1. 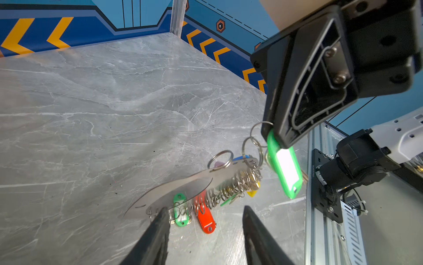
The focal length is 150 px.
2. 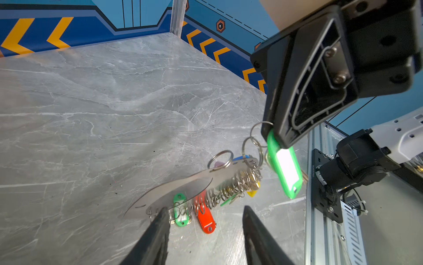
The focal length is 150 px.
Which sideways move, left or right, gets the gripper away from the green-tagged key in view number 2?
Left
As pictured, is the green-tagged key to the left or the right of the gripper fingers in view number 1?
Right
